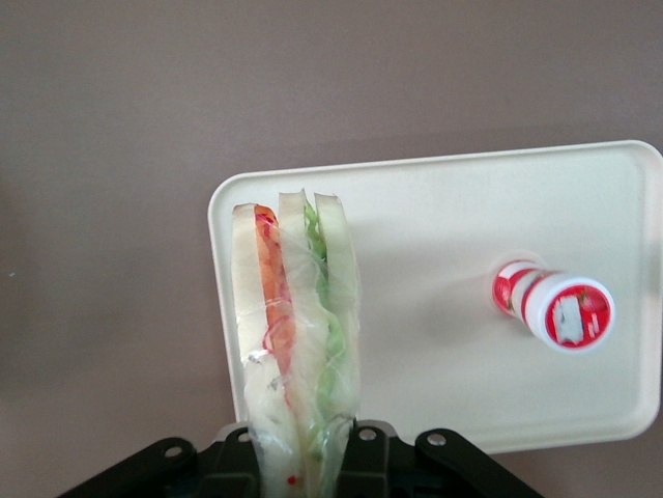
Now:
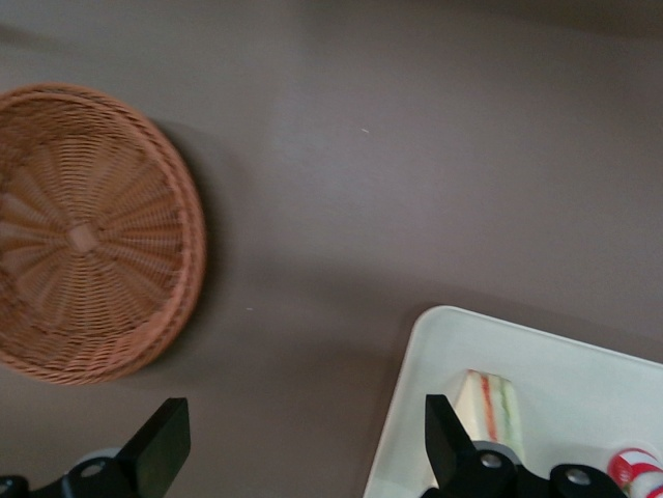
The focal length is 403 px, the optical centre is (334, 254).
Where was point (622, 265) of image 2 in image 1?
[422, 51]
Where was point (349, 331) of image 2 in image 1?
[144, 254]
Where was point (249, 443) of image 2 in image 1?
[89, 433]
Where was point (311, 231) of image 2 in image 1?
[43, 149]
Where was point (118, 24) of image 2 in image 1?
out of view
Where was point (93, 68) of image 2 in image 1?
out of view
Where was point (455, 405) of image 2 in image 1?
[302, 292]
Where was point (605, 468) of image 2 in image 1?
[490, 295]
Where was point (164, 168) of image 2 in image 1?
out of view
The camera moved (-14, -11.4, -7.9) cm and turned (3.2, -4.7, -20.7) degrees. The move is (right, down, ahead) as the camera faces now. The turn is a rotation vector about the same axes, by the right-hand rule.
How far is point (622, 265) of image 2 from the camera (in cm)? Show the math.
Same point in image 1: (422, 51)
Lens distortion: small
Corrected for the turn = (422, 51) rotated by (-3.2, 4.7, 20.7) degrees = (517, 123)
Disparity in y = 123 - 265 = -142 px
Pixels from centre = 123 - 254 = -131 px
Depth = (focal length * move down - pixels from centre * move ahead) / disparity = (403 * (-11.4) - (-131) * (-7.9)) / (-142) = (-4594.2 - 1034.9) / (-142) = -5629.1 / (-142) = 39.6 cm
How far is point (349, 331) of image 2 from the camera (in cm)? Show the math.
Same point in image 1: (144, 254)
Lens distortion: small
Corrected for the turn = (144, 254) rotated by (-3.2, 4.7, 20.7) degrees = (191, 217)
Disparity in x = 191 - 349 = -158 px
Pixels from centre = 191 - 334 = -143 px
Depth = (focal length * move right - pixels from centre * move ahead) / disparity = (403 * (-14) - (-143) * (-7.9)) / (-158) = (-5642 - 1129.7) / (-158) = -6771.7 / (-158) = 42.9 cm
